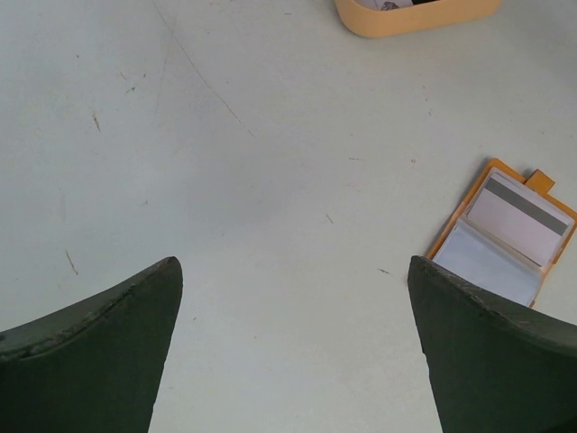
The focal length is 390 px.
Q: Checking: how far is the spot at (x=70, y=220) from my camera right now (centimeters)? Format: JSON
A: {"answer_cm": 36.7}
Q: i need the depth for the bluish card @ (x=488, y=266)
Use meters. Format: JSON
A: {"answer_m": 0.353}
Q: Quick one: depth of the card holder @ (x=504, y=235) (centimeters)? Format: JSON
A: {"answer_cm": 36.1}
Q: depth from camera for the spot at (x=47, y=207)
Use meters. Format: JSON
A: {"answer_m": 0.369}
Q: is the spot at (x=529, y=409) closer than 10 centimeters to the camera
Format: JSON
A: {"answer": true}
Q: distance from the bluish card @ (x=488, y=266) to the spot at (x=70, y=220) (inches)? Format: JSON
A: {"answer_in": 15.4}
